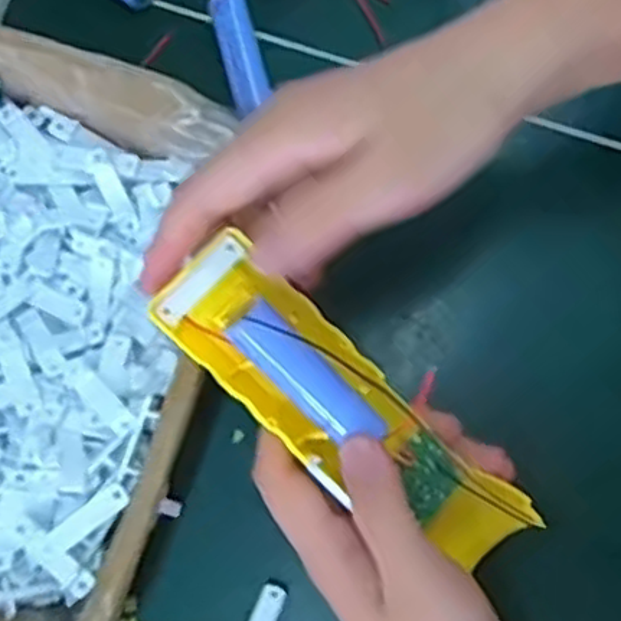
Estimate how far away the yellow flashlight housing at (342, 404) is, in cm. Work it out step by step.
Edges: (183, 267), (491, 551)
Physical span ≈ 15.4 cm
Span in the image = √((491 - 183)² + (551 - 267)²) = 419 px
Focal length ≈ 840 px
Depth = focal length · physical span / span in the image = 840 · 15.4 / 419 = 30.9 cm
